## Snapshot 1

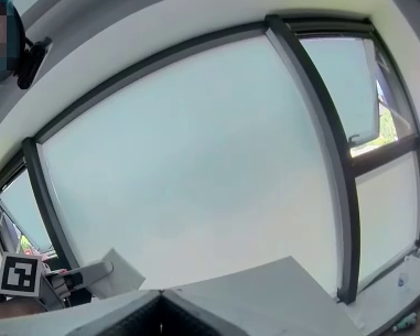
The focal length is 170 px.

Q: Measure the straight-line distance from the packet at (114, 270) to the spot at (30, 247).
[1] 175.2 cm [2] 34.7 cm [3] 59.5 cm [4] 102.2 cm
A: 1
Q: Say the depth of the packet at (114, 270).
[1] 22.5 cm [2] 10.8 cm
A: 1
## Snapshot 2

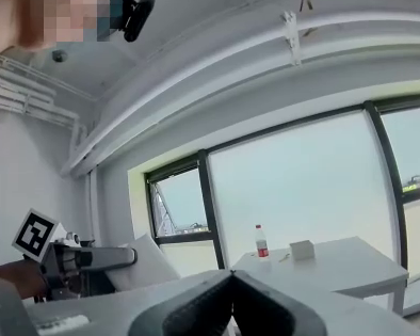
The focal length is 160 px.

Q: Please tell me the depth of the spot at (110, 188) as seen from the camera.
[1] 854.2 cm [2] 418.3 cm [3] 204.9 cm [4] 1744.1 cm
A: 3
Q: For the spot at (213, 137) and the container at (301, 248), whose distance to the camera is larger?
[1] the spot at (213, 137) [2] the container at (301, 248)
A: 1
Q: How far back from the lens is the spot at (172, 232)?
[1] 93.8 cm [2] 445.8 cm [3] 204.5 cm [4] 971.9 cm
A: 3
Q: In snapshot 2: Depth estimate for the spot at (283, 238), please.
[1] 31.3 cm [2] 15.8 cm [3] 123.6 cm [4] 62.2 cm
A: 3
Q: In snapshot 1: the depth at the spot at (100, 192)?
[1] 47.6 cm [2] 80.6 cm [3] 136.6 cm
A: 2
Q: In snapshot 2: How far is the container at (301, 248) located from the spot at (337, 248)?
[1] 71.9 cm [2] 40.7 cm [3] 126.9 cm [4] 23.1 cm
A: 4
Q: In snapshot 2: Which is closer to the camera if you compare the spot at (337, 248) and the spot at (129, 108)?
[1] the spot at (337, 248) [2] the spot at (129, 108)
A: 1
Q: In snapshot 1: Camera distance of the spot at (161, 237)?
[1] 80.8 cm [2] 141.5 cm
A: 1
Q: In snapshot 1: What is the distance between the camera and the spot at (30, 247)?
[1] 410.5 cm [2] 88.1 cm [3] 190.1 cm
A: 2
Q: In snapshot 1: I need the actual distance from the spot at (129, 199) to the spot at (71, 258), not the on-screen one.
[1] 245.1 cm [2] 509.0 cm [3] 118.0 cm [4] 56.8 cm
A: 4
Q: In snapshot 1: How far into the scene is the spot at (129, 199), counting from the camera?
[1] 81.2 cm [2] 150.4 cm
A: 1
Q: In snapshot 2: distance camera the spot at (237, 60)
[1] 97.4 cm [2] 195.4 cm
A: 1
